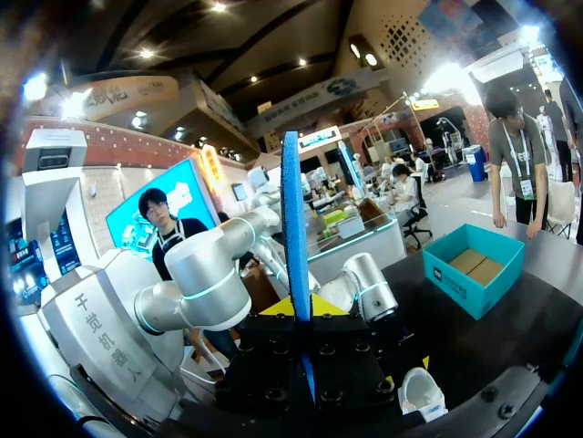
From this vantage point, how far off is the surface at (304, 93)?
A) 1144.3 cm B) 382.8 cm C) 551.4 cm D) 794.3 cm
C
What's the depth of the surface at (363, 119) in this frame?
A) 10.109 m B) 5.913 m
B
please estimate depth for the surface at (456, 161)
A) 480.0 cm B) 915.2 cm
A
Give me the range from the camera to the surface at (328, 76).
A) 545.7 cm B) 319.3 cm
A
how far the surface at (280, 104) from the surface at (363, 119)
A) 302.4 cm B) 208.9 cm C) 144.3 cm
A
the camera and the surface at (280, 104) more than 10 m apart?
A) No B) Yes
A
